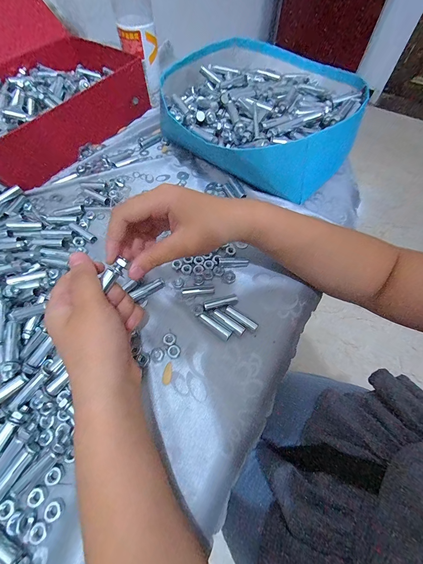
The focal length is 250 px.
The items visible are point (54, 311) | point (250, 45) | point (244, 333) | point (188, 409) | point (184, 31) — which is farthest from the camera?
point (184, 31)

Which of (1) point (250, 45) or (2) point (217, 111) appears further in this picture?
(1) point (250, 45)

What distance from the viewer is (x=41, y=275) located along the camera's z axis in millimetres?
296

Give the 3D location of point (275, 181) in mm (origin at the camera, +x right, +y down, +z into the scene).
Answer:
(86, -134, 334)

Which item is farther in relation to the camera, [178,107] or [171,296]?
[178,107]

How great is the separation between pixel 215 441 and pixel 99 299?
163 mm

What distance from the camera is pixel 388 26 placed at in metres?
0.745

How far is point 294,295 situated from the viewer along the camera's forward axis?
29.8cm

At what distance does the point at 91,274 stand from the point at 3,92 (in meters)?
0.412

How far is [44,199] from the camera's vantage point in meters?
0.359

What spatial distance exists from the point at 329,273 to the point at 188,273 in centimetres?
16.1

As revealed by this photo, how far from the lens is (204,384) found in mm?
249

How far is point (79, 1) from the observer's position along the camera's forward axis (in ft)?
2.944

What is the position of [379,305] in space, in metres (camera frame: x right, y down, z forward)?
(0.197, 0.027, 0.292)

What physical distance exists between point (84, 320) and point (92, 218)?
0.726 feet

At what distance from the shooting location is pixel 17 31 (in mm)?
441

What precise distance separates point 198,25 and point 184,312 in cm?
144.3

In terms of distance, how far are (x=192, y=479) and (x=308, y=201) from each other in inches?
14.48

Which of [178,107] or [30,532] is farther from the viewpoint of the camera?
[178,107]

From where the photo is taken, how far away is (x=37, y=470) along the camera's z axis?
0.210m

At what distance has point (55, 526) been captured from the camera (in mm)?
194

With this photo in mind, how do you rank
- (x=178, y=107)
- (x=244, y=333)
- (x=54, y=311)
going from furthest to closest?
(x=178, y=107)
(x=244, y=333)
(x=54, y=311)

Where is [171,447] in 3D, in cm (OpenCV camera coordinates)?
(-3.6, 14.7, 22.1)
